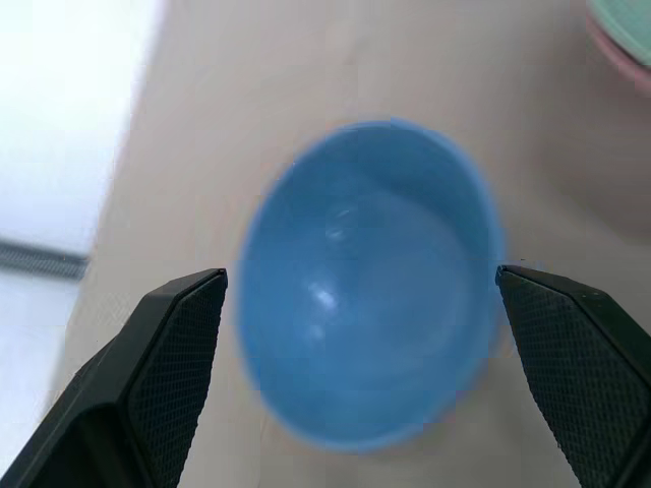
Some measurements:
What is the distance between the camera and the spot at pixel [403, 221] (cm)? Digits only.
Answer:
21.7
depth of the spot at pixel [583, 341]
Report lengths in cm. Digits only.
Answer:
6.9
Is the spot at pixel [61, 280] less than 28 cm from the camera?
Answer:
no
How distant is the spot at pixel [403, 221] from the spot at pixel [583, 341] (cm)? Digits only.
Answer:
15.1
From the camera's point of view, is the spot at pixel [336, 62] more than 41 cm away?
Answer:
no
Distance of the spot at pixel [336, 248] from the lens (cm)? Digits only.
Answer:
23.6
